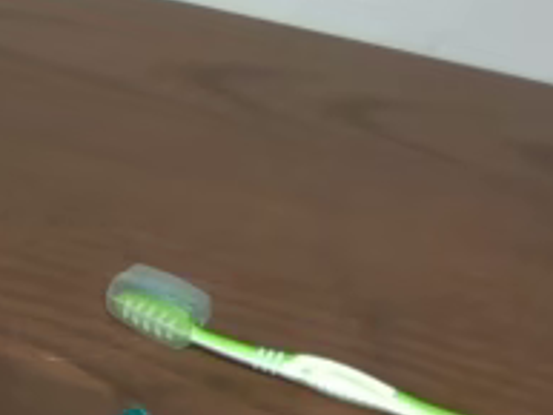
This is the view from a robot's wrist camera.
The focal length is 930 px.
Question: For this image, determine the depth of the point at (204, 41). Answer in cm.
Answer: Approximately 57 centimeters

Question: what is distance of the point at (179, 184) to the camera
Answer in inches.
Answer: Approximately 17 inches

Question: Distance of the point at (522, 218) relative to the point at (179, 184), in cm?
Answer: Approximately 18 centimeters

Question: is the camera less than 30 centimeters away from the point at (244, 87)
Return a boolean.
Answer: False

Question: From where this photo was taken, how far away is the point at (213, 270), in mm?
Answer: Approximately 397 millimeters

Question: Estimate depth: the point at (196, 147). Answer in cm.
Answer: Approximately 47 centimeters

